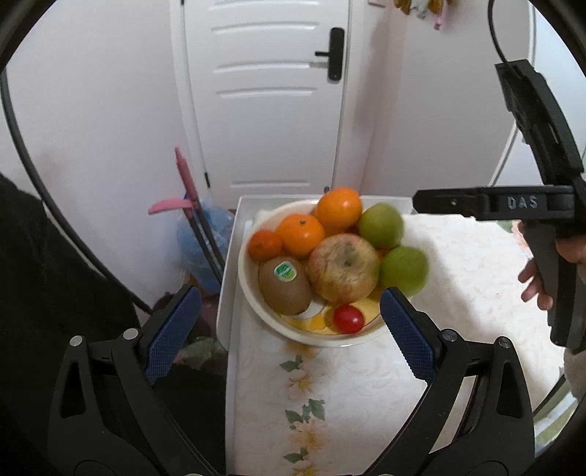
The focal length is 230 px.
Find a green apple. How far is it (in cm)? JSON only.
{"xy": [381, 225], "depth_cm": 23.5}
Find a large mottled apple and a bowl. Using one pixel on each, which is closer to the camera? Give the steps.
Large mottled apple: pixel (344, 265), depth ≈ 19.9 cm
Bowl: pixel (267, 220), depth ≈ 27.8 cm
Compare the depths: 19.9 < 27.8
Closer to the camera: large mottled apple
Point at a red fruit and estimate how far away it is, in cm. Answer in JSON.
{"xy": [348, 319], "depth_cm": 19.0}
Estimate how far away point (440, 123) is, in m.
0.543
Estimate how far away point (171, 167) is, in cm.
91.2
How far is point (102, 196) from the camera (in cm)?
46.6
